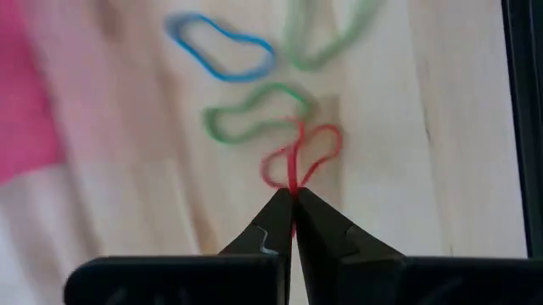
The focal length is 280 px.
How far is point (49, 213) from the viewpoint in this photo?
22.7 centimetres

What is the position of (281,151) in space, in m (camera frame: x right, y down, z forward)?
(0.005, -0.003, 0.190)

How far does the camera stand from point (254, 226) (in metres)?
0.073

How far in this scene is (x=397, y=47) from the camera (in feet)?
0.555

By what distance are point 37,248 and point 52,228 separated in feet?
0.085

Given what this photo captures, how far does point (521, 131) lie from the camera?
0.546ft

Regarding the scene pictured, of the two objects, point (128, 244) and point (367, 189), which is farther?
point (128, 244)

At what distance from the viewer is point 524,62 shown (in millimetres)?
160

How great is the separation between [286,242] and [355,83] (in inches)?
5.48

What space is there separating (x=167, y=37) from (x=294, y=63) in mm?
91

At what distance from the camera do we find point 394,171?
0.181 m

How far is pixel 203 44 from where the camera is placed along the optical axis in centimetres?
18.7

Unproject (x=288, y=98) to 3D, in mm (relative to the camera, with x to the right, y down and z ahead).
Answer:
(10, -38, 184)

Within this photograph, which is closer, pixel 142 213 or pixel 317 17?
pixel 317 17

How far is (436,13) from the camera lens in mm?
163

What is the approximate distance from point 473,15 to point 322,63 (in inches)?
3.58

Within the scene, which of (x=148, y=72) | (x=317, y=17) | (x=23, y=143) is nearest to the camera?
(x=317, y=17)
